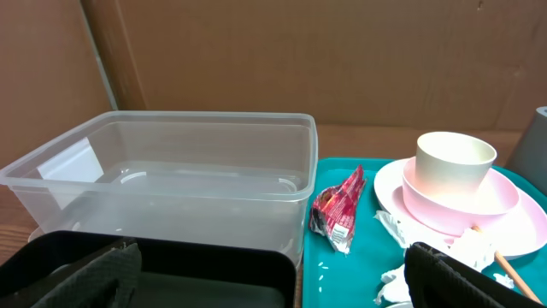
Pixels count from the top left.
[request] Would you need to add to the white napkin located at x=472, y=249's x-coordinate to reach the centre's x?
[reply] no
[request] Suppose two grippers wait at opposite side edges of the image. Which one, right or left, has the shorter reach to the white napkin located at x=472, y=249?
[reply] right
